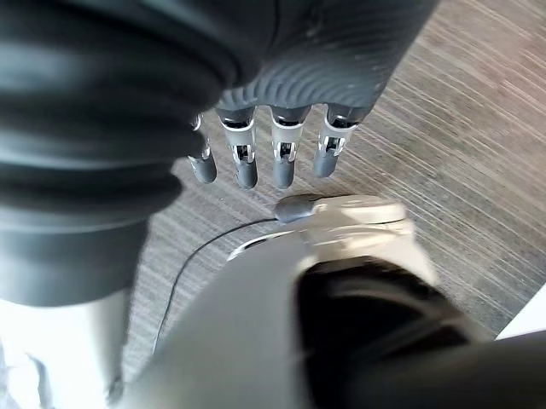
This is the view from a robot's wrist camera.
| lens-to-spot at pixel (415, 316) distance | 13.4cm |
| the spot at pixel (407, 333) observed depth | 12.3cm |
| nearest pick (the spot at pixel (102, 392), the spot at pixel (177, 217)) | the spot at pixel (102, 392) |
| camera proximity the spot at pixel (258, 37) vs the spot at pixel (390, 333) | the spot at pixel (258, 37) |
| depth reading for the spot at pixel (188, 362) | 10.6cm |
